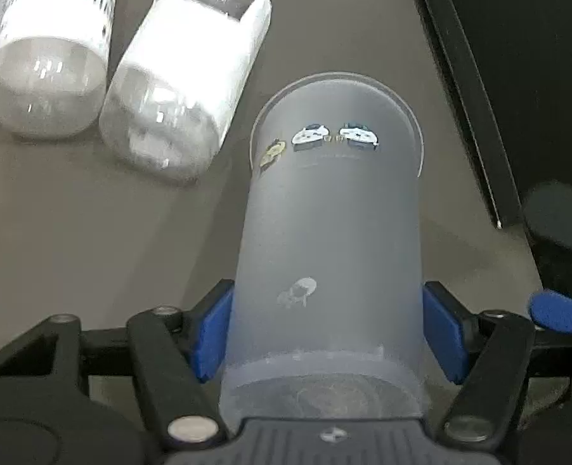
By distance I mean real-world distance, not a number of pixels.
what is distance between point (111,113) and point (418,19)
About 24.2 centimetres apart.
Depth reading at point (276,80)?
I'd say 25.9 centimetres.
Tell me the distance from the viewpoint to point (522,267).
29.2 centimetres or so.
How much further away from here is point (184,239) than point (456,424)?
Roughly 15.8 centimetres farther from the camera.
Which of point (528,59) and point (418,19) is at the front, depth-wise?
Pretty sure it's point (528,59).
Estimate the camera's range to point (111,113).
Estimated at 19.0 centimetres.
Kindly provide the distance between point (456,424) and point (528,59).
roughly 29.2 centimetres
